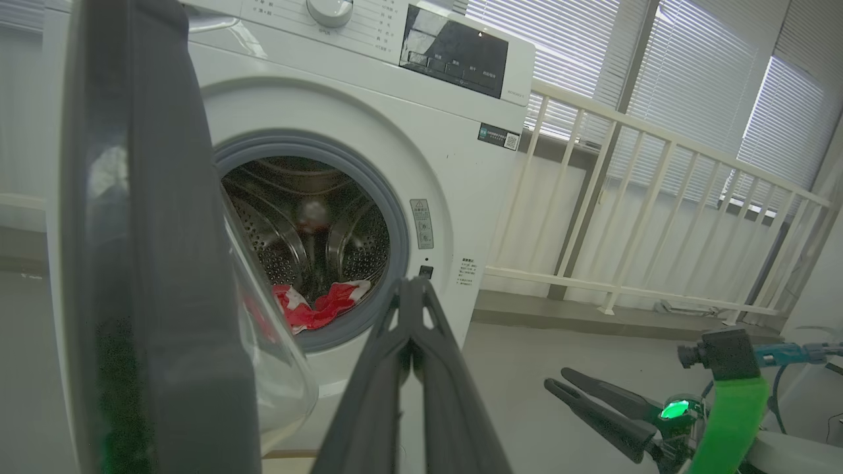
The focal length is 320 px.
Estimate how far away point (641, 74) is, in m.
1.482
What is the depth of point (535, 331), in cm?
146.3
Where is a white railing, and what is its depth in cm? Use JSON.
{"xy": [756, 242], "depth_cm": 181.4}
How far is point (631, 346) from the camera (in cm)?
153.9
